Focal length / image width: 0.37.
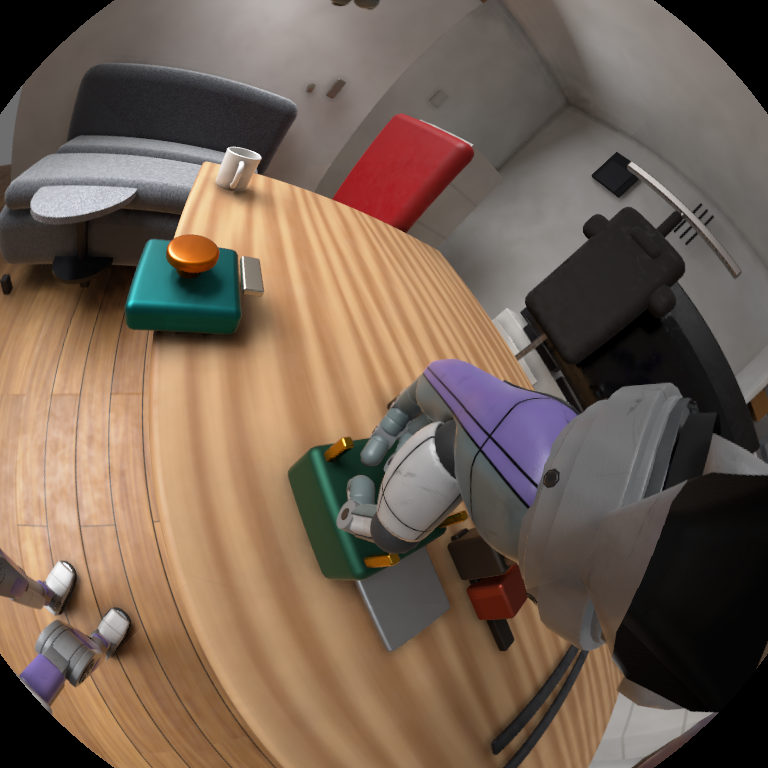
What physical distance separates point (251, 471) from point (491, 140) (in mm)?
2875

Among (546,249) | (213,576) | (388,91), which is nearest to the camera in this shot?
(213,576)

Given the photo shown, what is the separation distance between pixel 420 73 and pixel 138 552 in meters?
2.84

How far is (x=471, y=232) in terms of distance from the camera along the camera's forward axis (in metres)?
2.31

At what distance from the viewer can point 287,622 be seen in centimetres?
14.6

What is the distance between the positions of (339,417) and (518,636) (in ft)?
1.25

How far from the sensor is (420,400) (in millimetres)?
123

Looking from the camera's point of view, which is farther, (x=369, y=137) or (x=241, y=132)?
(x=369, y=137)

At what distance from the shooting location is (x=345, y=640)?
158 millimetres

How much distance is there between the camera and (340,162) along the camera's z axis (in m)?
1.62

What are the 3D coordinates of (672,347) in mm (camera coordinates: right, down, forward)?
(1259, -159, 765)

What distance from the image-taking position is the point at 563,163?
154.3 cm

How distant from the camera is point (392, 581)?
208 millimetres

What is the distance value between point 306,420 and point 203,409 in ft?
0.32

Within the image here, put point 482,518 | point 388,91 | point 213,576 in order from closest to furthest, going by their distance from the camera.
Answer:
point 482,518 < point 213,576 < point 388,91

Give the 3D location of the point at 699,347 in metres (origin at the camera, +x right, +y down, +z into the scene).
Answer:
(1.371, -0.159, 0.664)

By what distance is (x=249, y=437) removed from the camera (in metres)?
0.22

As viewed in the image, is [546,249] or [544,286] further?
[546,249]

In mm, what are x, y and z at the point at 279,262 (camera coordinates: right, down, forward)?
(-156, -181, 375)

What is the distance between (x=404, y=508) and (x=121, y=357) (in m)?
1.19

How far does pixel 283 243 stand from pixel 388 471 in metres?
0.44

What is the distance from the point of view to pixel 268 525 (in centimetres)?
18.6

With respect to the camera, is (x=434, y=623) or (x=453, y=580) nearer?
(x=434, y=623)
